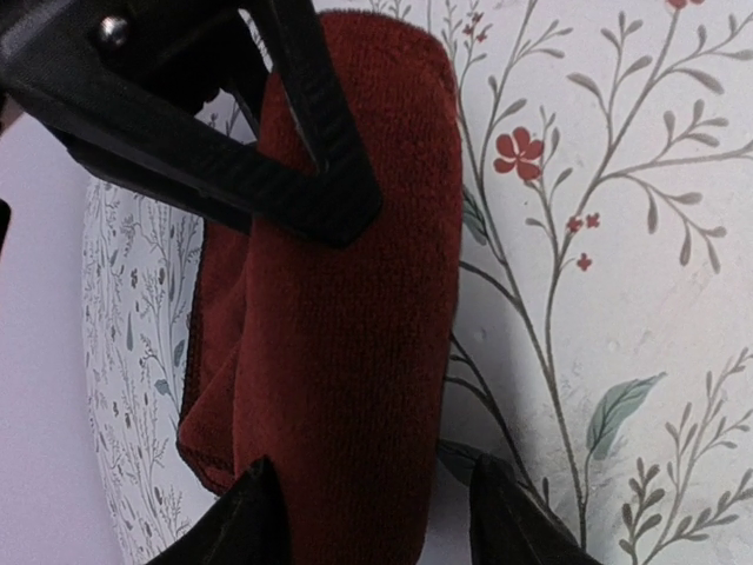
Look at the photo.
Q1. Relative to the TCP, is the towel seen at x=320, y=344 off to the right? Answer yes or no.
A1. no

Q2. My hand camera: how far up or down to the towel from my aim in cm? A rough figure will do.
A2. up: 4

